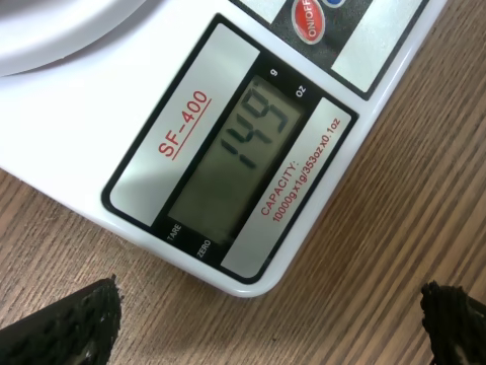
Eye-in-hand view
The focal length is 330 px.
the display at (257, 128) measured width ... 2.0 cm
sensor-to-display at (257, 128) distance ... 10.4 cm
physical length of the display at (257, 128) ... 5.1 cm
